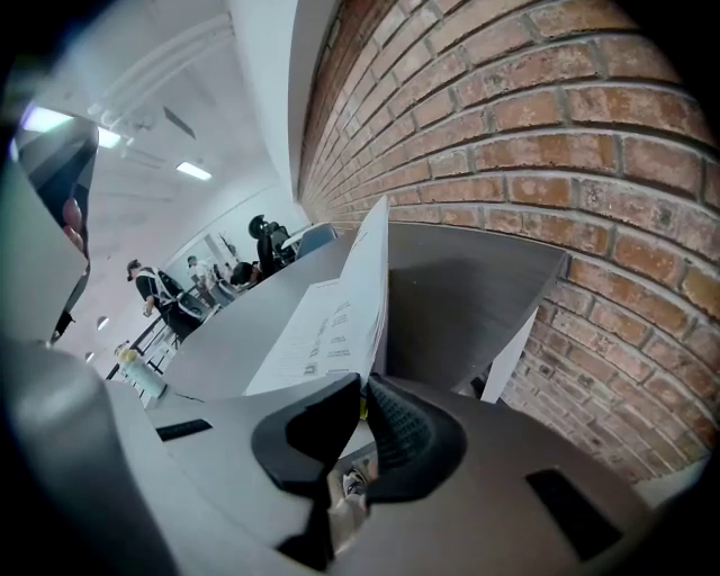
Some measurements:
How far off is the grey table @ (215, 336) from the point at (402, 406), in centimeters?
Estimated: 60 cm.
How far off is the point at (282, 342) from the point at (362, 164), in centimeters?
Estimated: 66 cm.
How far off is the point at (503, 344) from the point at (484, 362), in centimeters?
Estimated: 3 cm.
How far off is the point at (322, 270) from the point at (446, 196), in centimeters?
Estimated: 37 cm.
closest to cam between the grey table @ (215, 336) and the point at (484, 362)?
The point at (484, 362) is in front.
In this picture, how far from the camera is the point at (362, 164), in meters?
Around 0.57 m.
